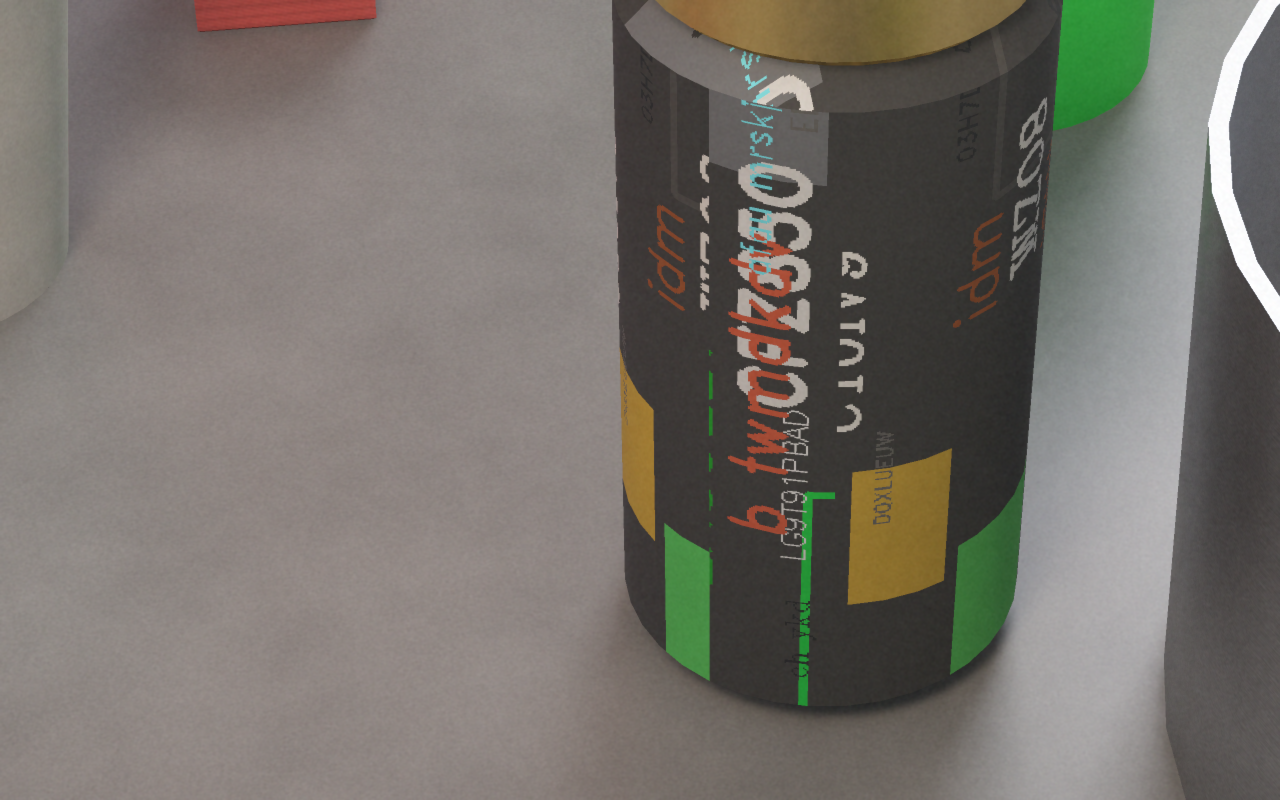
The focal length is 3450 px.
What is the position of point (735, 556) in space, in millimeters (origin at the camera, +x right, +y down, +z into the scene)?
(16, 26, 568)

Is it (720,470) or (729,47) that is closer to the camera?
(729,47)

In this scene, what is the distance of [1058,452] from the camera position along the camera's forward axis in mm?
643

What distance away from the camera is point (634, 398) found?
570mm

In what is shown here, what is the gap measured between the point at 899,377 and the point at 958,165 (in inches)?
1.56

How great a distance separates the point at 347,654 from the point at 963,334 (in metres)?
0.133

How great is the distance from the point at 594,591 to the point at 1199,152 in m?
0.179

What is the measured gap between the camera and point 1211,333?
52.4 centimetres

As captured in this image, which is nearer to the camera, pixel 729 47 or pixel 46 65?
pixel 729 47

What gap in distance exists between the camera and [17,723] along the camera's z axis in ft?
1.949

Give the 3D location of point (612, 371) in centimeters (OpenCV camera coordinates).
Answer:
(-0.5, -0.5, 66.3)

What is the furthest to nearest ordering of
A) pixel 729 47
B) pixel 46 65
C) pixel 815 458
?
1. pixel 46 65
2. pixel 815 458
3. pixel 729 47

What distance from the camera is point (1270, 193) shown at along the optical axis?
580 millimetres

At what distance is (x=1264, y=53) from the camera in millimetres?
552

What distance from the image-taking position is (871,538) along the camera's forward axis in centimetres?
56.1

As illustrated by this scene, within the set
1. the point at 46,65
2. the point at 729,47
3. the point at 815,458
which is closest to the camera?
the point at 729,47

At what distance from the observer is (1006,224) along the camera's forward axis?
53.3 cm

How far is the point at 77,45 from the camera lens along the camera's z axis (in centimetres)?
74.8

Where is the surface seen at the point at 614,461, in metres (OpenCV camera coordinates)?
(-0.005, 0.011, 0.643)

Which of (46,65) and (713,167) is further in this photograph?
(46,65)

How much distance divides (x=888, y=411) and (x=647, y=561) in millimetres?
64

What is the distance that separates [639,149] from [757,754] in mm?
114
